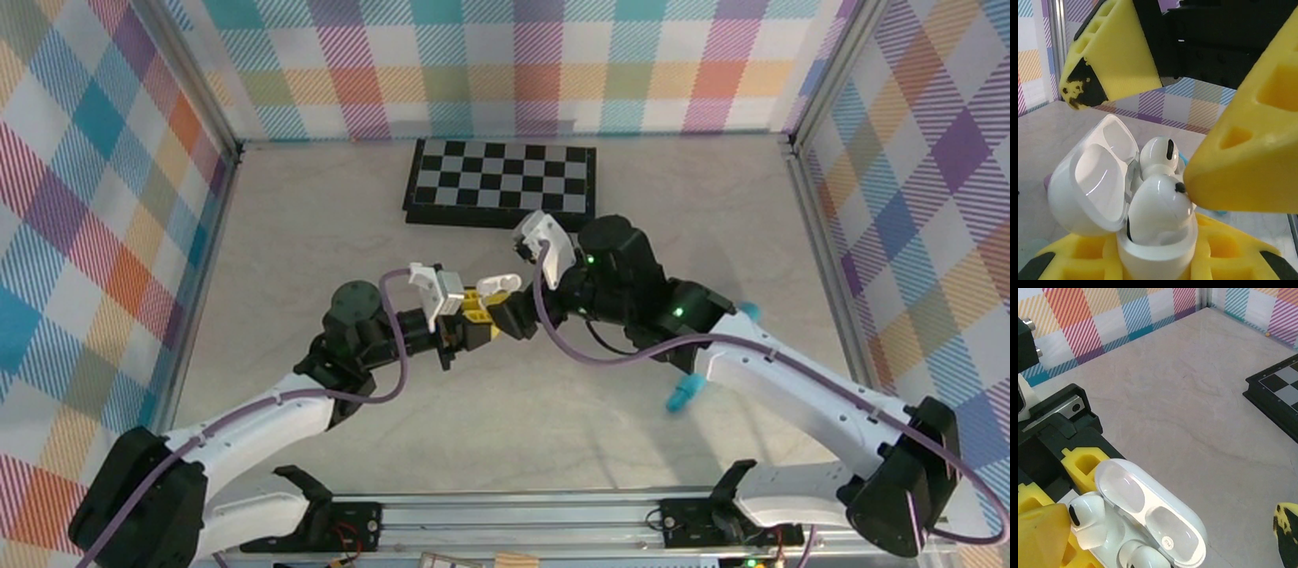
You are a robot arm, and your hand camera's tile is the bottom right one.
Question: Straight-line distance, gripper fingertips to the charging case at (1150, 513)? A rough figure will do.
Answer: My estimate: 1 centimetre.

